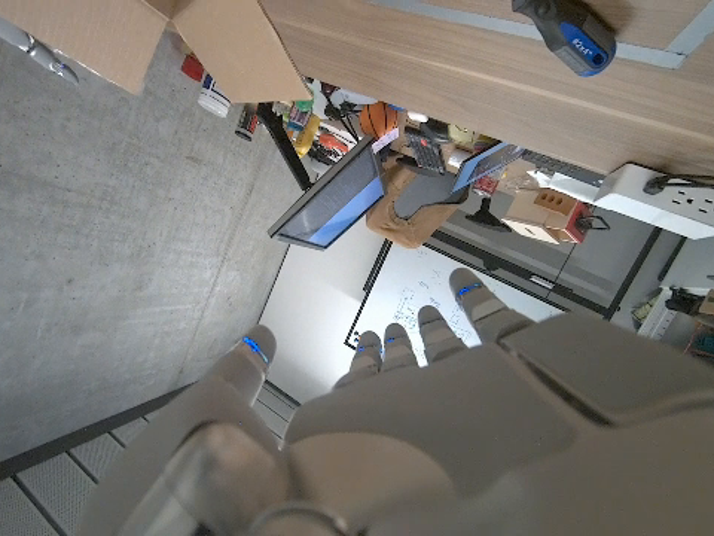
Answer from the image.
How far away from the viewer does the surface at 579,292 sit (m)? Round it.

2.0

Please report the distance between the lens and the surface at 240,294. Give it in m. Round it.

2.3

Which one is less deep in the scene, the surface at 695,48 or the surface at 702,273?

surface at 695,48

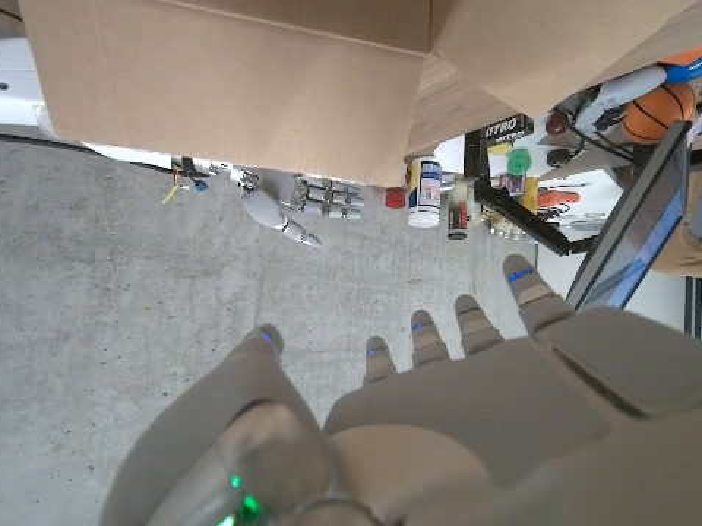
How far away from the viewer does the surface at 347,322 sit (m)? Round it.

1.2

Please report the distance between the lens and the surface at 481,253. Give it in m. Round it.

1.8

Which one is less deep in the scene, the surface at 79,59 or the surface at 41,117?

surface at 79,59

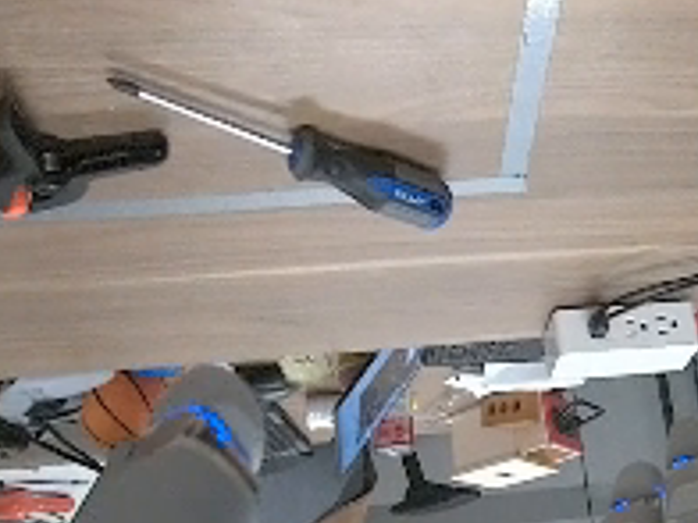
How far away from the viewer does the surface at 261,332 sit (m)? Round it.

0.8

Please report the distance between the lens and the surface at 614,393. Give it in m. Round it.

2.3

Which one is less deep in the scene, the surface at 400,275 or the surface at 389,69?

surface at 389,69

